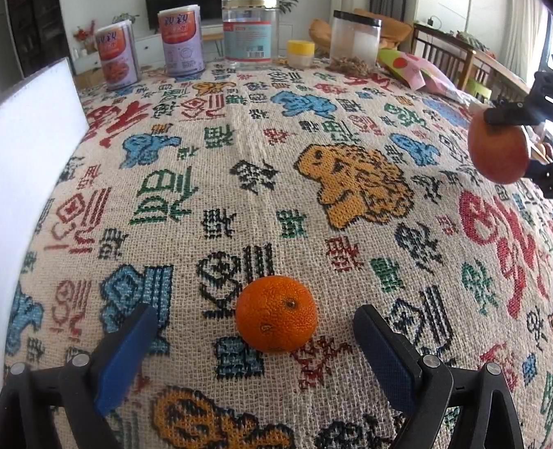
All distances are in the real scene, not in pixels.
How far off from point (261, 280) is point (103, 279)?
3.63 inches

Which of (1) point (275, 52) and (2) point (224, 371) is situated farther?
(1) point (275, 52)

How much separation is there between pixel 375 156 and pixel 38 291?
0.276 metres

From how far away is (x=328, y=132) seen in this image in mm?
222

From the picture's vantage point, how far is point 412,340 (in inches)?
4.15

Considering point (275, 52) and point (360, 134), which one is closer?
point (360, 134)

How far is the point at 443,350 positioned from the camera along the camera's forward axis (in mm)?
101

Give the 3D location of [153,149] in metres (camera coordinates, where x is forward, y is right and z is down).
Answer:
(0.194, -0.105, -0.067)

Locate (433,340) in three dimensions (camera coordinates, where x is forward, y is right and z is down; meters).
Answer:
(0.105, 0.084, 0.059)

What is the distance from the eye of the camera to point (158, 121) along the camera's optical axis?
23.0 centimetres

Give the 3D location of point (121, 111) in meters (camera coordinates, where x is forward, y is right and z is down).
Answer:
(0.255, -0.191, -0.147)

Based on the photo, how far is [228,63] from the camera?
34.7cm

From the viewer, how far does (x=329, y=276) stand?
12.8cm

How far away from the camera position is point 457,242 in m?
0.148

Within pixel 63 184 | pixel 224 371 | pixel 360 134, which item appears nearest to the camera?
pixel 224 371

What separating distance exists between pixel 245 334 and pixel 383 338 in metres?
0.053

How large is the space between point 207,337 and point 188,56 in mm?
384

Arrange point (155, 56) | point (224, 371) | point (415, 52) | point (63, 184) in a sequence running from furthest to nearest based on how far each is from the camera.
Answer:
point (155, 56)
point (415, 52)
point (63, 184)
point (224, 371)

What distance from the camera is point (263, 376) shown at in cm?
9.4

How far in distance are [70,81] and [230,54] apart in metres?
0.243

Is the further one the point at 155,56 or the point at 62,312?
the point at 155,56

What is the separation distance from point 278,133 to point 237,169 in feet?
0.209

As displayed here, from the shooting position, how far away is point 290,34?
208.8 cm
